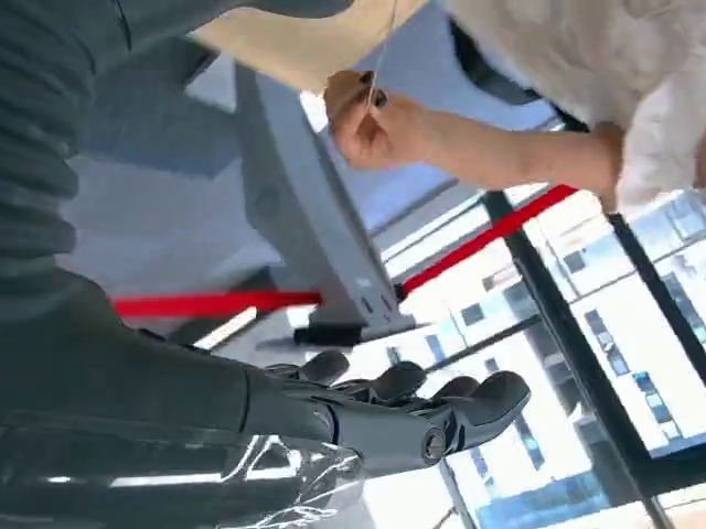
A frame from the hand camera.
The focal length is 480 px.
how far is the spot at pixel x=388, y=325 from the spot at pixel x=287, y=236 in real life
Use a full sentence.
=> The spot at pixel x=287, y=236 and the spot at pixel x=388, y=325 sit about 39 cm from each other.
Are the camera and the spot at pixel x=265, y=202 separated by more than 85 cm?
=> Yes
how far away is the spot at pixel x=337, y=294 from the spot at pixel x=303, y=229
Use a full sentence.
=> The real-world distance between the spot at pixel x=303, y=229 and the spot at pixel x=337, y=294 is approximately 21 cm.
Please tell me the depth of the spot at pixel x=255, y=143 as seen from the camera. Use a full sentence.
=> In camera coordinates, the spot at pixel x=255, y=143 has a depth of 147 cm.
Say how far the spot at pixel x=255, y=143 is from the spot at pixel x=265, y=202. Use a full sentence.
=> The 3D distance between the spot at pixel x=255, y=143 and the spot at pixel x=265, y=202 comes to 18 cm.
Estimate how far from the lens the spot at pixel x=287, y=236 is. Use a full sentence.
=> In this image, the depth of the spot at pixel x=287, y=236 is roughly 140 cm.
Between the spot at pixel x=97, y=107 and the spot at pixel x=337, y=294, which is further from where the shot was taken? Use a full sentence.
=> In this photo, of the spot at pixel x=337, y=294 and the spot at pixel x=97, y=107, the more distant one is the spot at pixel x=97, y=107.
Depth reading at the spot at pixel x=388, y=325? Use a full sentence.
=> The camera sees the spot at pixel x=388, y=325 at a depth of 131 cm.
